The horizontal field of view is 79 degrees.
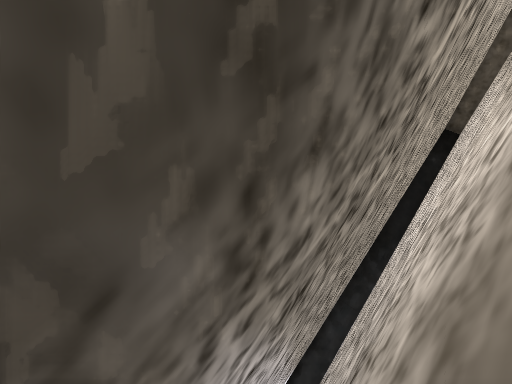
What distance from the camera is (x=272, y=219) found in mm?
169

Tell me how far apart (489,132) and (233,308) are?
0.504 meters

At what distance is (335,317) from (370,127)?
1.228m

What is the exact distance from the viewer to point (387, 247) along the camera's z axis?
1517 mm

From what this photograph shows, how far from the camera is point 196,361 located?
18.0cm

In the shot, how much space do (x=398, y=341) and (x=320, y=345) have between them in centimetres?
110.9

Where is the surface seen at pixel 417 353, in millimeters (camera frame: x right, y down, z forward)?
(97, 97, 185)

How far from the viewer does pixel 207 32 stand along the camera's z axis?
7.2 centimetres

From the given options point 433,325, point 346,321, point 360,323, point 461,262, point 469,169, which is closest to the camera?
point 433,325

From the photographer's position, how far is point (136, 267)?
0.092m

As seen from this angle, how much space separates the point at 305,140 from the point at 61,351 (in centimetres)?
12.4

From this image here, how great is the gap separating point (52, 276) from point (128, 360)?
0.063 metres

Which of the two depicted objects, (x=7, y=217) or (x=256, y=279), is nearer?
(x=7, y=217)

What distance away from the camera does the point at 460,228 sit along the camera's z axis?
10.79 inches

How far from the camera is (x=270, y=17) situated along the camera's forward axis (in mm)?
87

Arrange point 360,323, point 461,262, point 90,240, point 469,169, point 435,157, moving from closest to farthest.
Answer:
point 90,240, point 461,262, point 469,169, point 360,323, point 435,157

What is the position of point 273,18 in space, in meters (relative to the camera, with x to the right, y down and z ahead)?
(0.005, -0.049, 0.088)

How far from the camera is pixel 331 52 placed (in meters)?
0.129

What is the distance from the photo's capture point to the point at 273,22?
0.089 metres

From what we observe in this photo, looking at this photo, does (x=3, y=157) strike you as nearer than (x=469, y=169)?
Yes

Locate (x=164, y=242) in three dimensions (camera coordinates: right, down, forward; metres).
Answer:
(-0.029, 0.016, 0.098)

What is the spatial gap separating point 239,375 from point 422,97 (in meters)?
0.416

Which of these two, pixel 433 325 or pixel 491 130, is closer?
pixel 433 325
